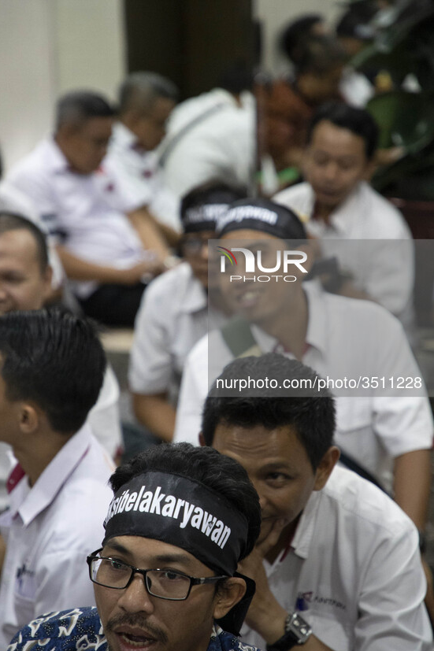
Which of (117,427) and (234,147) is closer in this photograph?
(117,427)

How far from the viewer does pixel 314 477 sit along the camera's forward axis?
9.15 ft

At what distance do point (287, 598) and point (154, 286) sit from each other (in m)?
2.86

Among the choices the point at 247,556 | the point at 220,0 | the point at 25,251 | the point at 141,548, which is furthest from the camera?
the point at 220,0

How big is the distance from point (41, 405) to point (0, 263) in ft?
5.08

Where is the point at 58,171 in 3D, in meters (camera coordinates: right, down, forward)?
(-0.73, -0.71, 7.91)

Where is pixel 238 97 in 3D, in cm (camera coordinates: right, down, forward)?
(13, -137, 1038)

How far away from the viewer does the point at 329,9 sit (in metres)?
12.9

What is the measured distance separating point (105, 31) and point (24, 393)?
839 cm

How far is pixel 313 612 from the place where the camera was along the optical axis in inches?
117

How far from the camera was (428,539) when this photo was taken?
14.3 ft

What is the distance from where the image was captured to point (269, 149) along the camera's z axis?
35.8ft

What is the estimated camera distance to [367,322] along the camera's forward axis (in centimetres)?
336

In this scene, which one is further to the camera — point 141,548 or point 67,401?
point 67,401

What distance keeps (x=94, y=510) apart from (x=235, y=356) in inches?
14.3

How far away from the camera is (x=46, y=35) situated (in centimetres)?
1070

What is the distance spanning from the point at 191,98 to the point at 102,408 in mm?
9205

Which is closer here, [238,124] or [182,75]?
[238,124]

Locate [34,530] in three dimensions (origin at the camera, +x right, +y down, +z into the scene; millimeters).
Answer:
(-333, 375, 3151)

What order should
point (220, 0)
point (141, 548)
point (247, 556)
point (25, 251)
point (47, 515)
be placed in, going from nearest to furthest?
point (141, 548)
point (247, 556)
point (47, 515)
point (25, 251)
point (220, 0)

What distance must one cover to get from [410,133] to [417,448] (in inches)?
161

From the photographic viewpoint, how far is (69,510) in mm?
3005

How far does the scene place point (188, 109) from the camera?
10.3 metres
